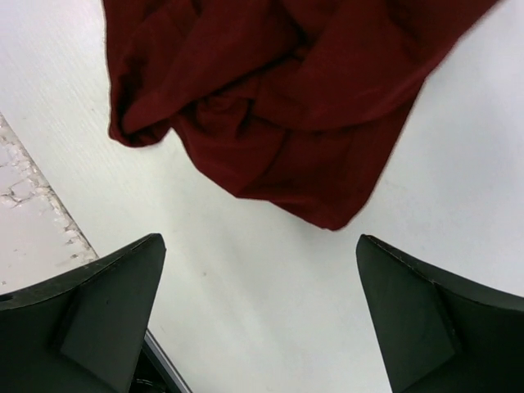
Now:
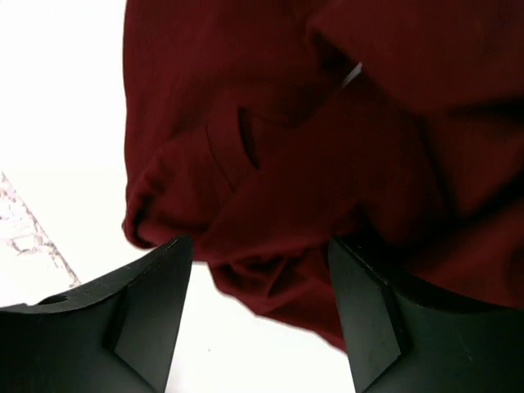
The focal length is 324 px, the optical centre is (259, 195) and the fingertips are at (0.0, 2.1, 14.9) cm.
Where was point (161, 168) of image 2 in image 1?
[136, 49]
